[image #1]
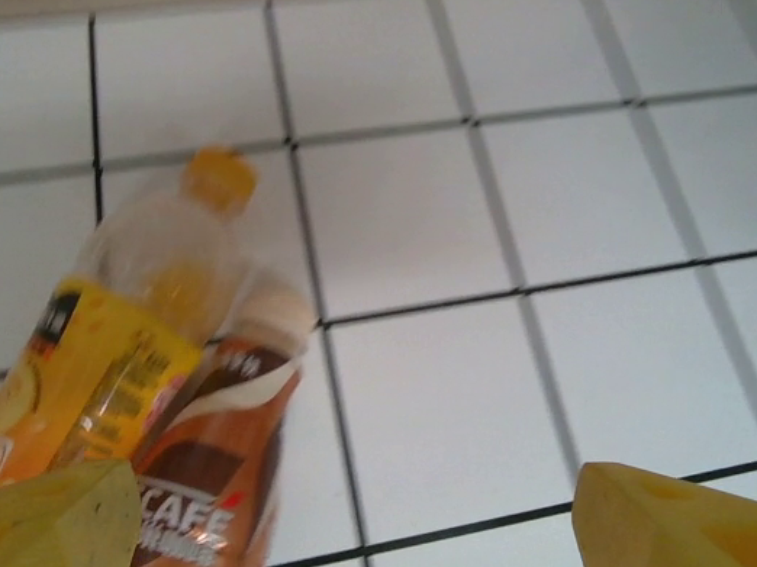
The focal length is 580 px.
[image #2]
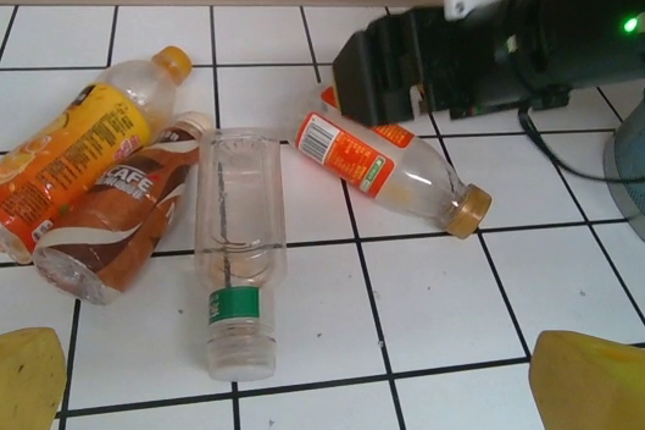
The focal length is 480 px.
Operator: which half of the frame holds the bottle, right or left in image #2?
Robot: Left
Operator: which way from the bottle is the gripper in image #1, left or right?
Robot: Right
